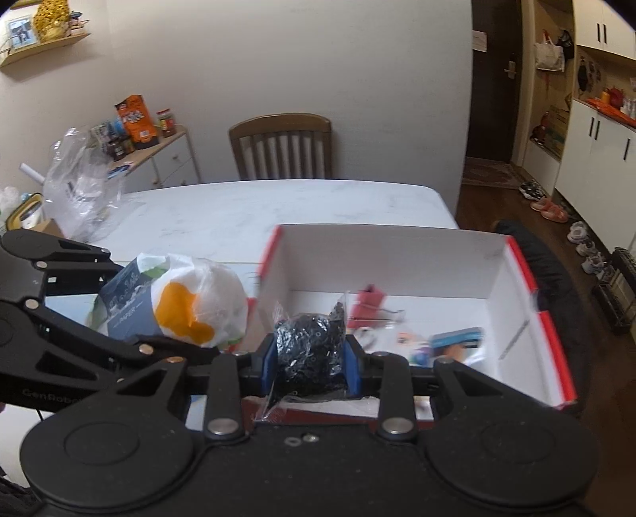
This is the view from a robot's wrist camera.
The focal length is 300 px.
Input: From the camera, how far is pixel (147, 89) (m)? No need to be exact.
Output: 1.06 m
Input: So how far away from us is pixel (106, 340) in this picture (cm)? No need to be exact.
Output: 10 cm
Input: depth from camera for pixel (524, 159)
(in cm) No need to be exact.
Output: 219 cm
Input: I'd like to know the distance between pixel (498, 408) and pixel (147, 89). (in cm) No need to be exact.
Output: 160 cm
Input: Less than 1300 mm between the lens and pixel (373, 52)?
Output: Yes
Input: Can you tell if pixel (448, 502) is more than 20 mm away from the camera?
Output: Yes
